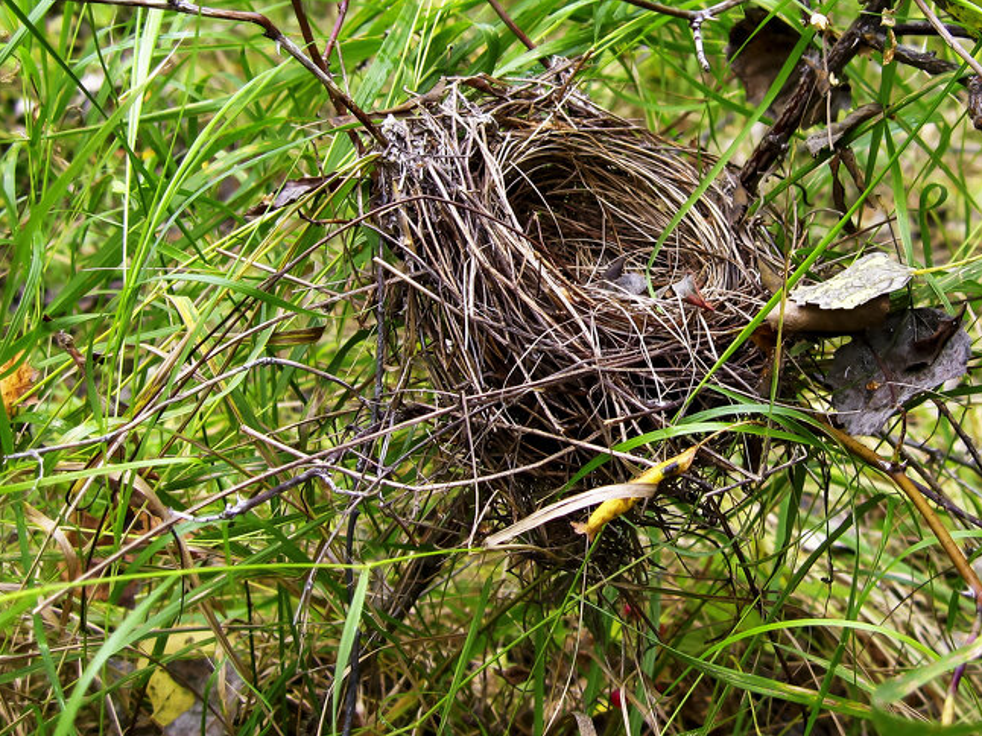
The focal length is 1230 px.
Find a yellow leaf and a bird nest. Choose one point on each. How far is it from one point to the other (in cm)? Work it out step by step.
Yellow leaf: at (631, 502), depth ≈ 28.1 cm
Bird nest: at (558, 289), depth ≈ 31.8 cm
Difference in the image plane ≈ 5.0 cm
Depth difference = 31.8 − 28.1 = 3.7 cm
Straight-line distance = √(difference in the image plane² + depth difference²) = √(5.0² + 3.7²) = 6.2 cm
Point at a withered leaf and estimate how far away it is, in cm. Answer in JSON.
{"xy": [896, 367], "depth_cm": 30.5}
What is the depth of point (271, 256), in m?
0.383
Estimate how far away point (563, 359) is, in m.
0.309
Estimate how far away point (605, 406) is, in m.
0.304
